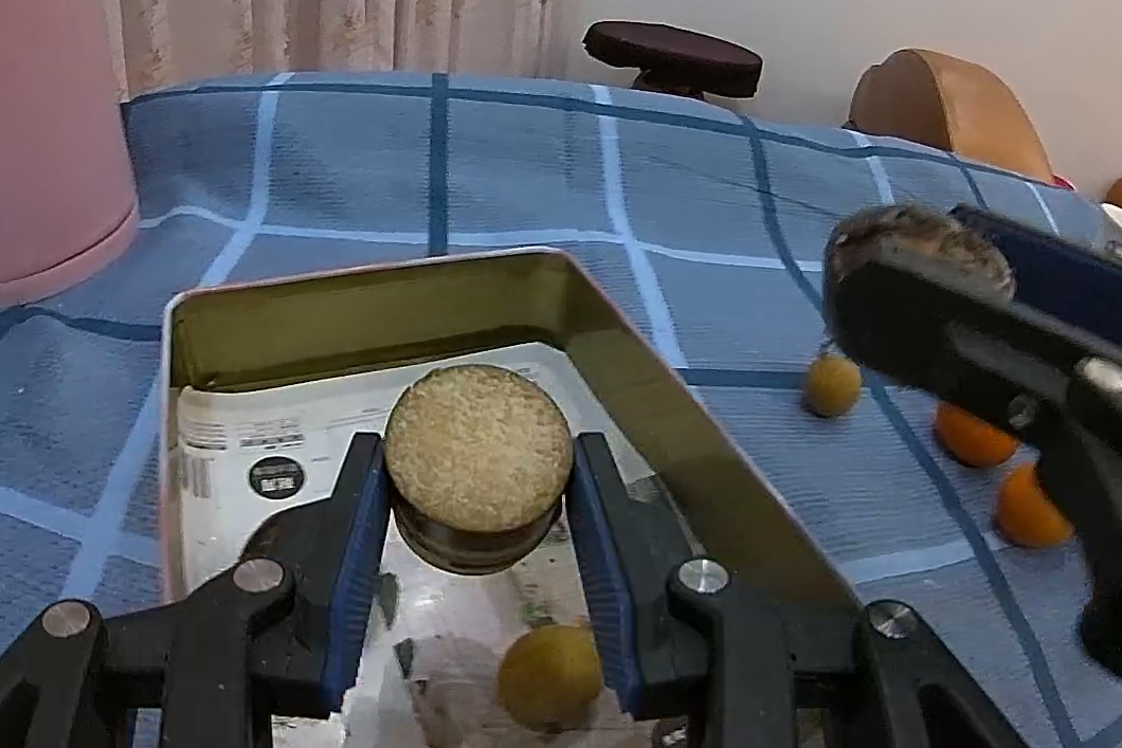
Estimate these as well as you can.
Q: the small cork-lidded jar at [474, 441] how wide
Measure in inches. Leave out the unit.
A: 1.3
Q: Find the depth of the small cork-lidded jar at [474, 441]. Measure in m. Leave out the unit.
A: 0.113
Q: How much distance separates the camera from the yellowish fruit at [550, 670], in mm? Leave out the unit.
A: 131
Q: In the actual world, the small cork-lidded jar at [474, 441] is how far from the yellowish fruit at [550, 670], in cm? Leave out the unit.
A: 6.6
